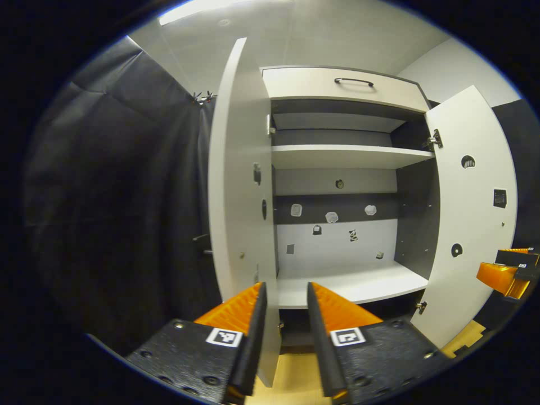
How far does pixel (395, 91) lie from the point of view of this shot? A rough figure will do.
Around 29 centimeters
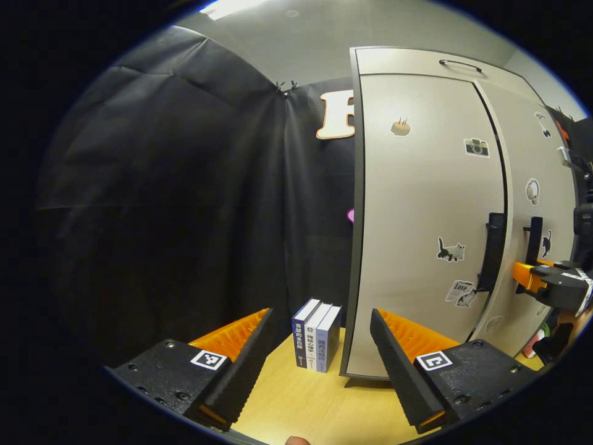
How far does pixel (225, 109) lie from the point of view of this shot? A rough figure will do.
Around 55 centimeters
